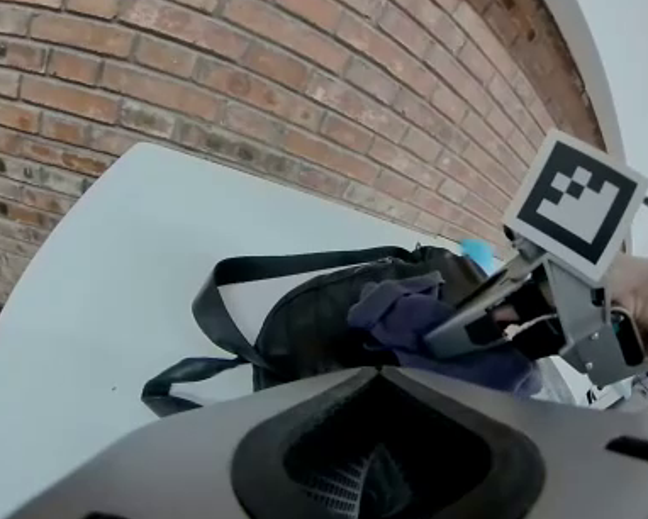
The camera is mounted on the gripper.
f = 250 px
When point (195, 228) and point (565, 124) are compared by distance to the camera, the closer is point (195, 228).
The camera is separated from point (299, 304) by 26.5 cm.
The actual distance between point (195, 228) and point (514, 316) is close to 36.1 cm.
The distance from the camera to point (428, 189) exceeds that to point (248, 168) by 12.4 cm.
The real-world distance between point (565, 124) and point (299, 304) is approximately 99.4 cm.
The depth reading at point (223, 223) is 36.5 cm.
